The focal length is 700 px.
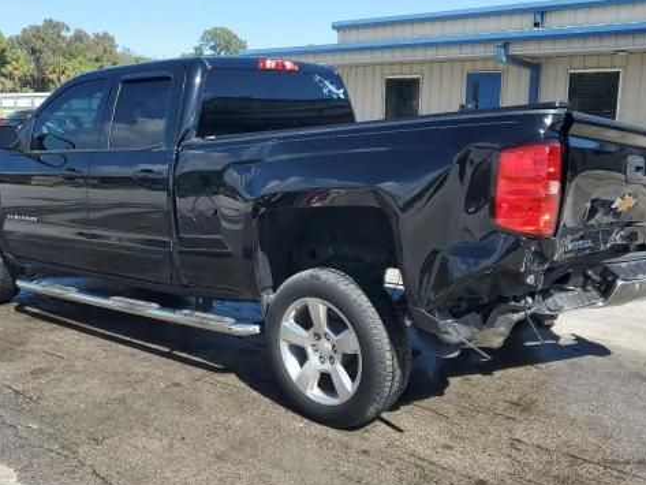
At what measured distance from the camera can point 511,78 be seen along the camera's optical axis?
63.1 feet

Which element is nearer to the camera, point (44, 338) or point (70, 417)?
point (70, 417)

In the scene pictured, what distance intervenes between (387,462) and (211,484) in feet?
2.78

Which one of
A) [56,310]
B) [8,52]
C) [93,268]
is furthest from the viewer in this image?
[8,52]

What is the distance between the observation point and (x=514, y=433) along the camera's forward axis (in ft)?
12.2

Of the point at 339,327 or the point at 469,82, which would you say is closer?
the point at 339,327

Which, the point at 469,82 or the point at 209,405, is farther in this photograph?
the point at 469,82

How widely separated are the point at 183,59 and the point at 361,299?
207cm

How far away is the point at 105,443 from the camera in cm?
354

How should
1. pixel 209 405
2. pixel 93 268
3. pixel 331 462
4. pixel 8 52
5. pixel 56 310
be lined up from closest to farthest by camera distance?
1. pixel 331 462
2. pixel 209 405
3. pixel 93 268
4. pixel 56 310
5. pixel 8 52

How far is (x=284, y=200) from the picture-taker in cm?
381

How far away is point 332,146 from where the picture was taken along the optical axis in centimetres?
357

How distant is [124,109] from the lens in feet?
15.6

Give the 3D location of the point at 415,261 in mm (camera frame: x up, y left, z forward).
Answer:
(-92, -445, 3363)

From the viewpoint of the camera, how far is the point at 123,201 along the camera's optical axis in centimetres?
463

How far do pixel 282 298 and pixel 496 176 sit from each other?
1.42m

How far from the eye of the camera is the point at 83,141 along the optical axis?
5.03m

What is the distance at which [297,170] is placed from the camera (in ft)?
12.2

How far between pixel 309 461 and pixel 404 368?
0.69m

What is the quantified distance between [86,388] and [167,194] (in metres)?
1.30

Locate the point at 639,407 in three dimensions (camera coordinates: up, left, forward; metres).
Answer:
(-0.95, -1.82, 4.06)

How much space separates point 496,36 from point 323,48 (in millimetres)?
5644

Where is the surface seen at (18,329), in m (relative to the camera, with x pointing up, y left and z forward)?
(-0.70, 2.43, 5.51)
